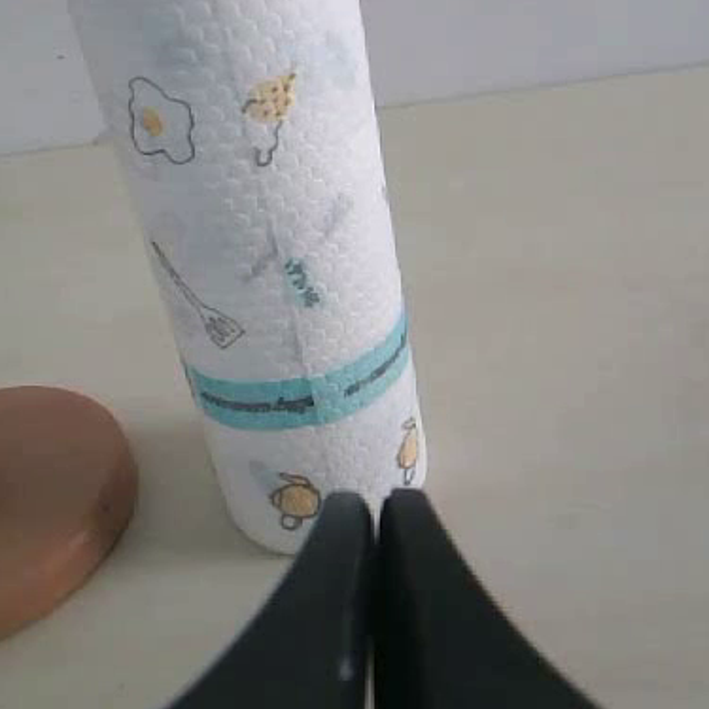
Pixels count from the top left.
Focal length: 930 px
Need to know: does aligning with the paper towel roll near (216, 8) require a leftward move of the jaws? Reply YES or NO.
YES
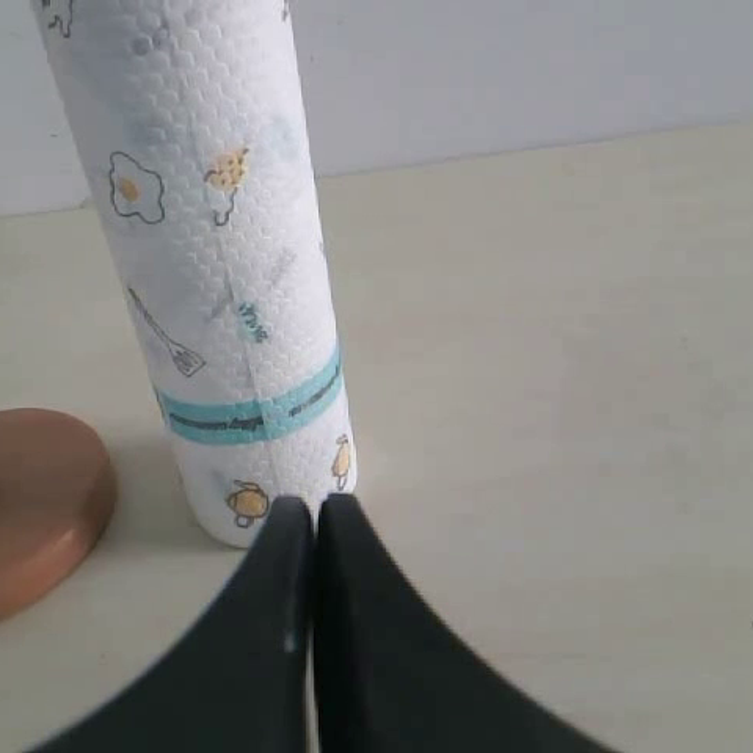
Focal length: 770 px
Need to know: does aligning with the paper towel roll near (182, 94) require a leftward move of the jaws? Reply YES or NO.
YES
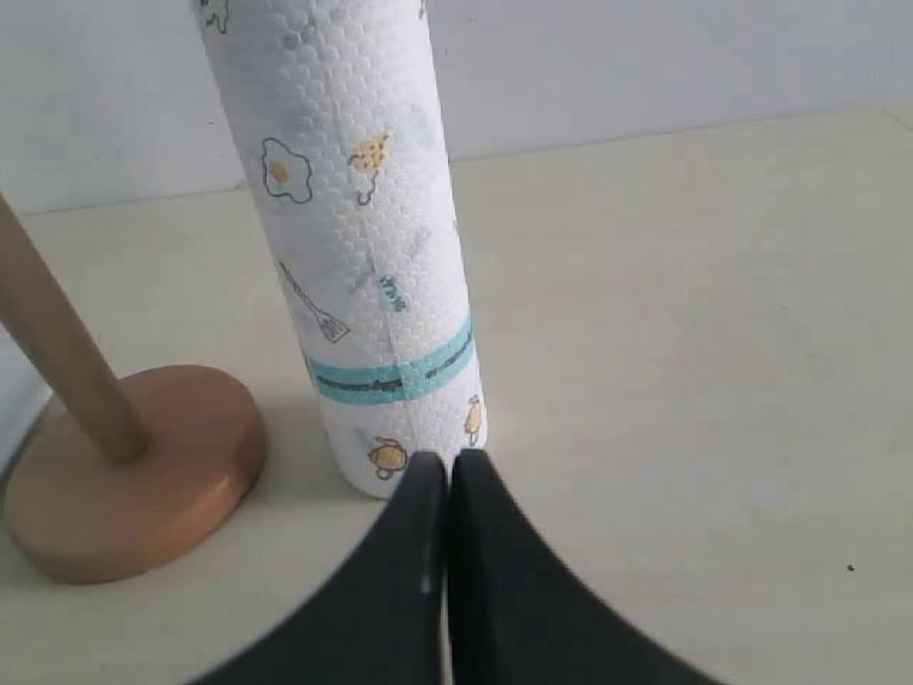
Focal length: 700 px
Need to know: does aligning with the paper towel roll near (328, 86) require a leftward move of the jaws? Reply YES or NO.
YES
